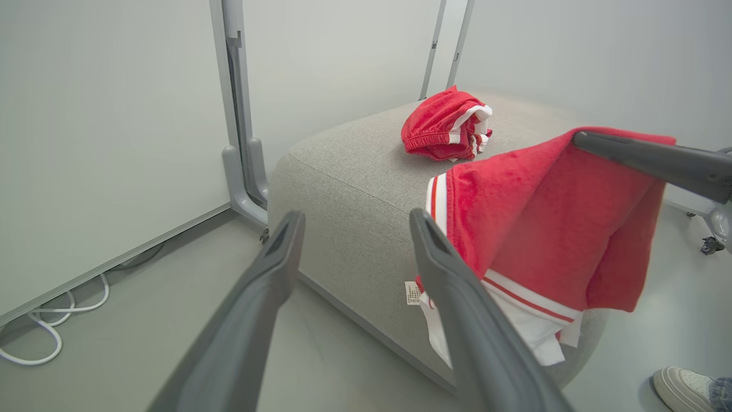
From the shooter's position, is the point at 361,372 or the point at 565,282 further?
the point at 361,372

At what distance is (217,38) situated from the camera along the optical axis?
1.922ft

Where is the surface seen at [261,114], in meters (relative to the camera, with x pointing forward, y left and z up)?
(0.759, 0.287, 0.226)

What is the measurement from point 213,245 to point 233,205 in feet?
0.394

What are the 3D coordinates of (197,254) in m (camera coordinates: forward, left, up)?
(0.715, 0.438, -0.149)

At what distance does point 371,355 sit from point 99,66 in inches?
28.00

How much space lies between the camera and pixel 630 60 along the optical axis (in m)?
0.917

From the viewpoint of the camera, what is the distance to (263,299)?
7.0cm

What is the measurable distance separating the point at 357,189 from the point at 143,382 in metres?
0.503

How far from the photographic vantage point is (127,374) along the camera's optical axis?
1.530ft

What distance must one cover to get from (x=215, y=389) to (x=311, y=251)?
0.459m

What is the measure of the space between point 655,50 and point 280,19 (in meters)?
1.189

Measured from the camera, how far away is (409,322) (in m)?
0.413

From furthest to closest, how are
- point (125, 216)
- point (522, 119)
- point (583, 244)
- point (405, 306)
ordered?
1. point (522, 119)
2. point (125, 216)
3. point (405, 306)
4. point (583, 244)

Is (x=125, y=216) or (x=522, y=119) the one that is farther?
(x=522, y=119)

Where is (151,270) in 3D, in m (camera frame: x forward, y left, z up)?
(0.655, 0.516, -0.178)

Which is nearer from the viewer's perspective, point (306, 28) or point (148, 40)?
point (148, 40)

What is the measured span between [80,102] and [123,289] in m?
0.406

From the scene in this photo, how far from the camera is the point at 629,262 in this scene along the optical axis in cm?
17.8

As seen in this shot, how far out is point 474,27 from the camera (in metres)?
1.248

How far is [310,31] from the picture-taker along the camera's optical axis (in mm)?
768

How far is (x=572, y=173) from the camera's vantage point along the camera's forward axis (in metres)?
0.186

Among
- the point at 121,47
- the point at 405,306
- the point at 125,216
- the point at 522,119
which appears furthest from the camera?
the point at 522,119
